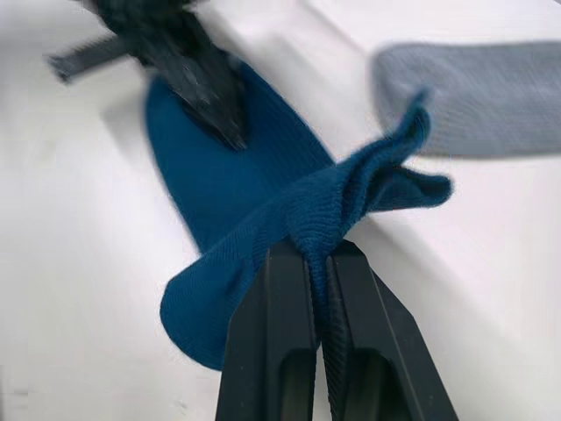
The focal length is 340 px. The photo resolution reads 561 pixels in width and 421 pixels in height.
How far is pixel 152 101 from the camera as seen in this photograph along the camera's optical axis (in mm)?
212

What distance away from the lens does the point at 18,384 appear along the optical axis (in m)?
0.15

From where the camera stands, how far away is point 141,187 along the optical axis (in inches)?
7.51

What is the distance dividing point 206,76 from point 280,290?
15.9 centimetres

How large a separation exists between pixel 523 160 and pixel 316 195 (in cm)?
16.3

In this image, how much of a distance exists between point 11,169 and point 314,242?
0.21m

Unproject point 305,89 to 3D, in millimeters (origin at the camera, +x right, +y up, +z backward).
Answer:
(16, 75, -217)

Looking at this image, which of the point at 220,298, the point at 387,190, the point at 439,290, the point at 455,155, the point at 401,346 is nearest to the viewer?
the point at 401,346

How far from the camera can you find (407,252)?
0.17m

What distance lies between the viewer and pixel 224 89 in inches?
7.57

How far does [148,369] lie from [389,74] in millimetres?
212

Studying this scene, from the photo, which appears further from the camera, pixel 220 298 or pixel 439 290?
pixel 439 290

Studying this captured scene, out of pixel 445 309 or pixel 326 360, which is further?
pixel 445 309

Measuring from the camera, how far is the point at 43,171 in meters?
0.20

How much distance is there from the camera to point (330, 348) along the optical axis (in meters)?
0.07

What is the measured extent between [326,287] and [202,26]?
0.19m

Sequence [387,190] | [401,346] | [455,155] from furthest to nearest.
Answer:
[455,155] → [387,190] → [401,346]

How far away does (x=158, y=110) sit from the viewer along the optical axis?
0.684ft

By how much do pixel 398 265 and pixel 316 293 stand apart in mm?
105

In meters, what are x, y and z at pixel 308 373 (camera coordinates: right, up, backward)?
(0.005, -0.029, -0.059)

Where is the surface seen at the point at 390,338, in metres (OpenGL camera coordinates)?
(0.020, -0.024, -0.061)

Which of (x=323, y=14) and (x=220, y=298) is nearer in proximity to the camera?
(x=220, y=298)

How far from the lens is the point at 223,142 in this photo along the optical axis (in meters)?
0.19
